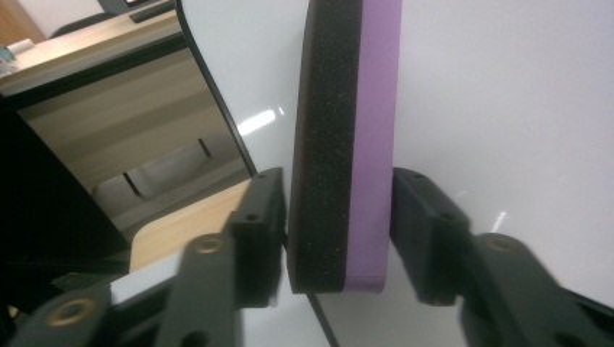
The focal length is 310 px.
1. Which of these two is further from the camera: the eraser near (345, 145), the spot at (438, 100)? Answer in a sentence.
Of the eraser near (345, 145) and the spot at (438, 100), the one sitting further away is the spot at (438, 100).
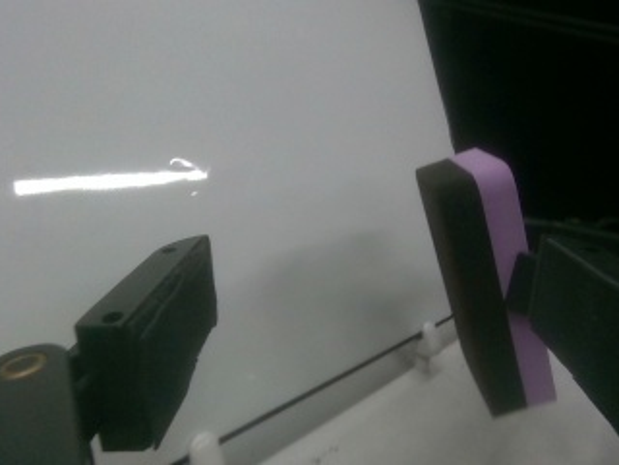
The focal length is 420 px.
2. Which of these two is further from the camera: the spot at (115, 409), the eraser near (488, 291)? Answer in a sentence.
Of the spot at (115, 409) and the eraser near (488, 291), the one sitting further away is the eraser near (488, 291).
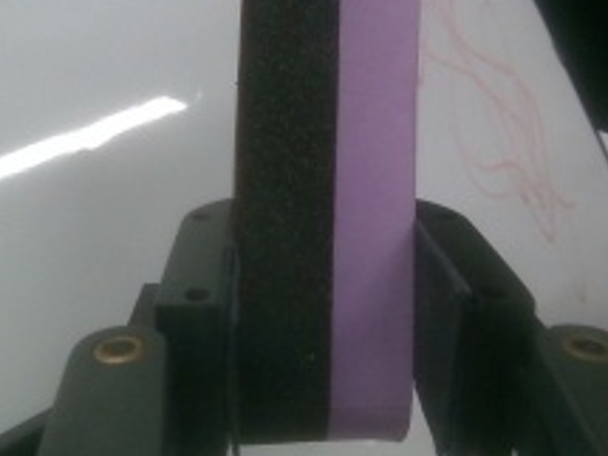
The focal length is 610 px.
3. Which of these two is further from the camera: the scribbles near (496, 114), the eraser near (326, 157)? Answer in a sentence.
Of the scribbles near (496, 114) and the eraser near (326, 157), the one sitting further away is the scribbles.
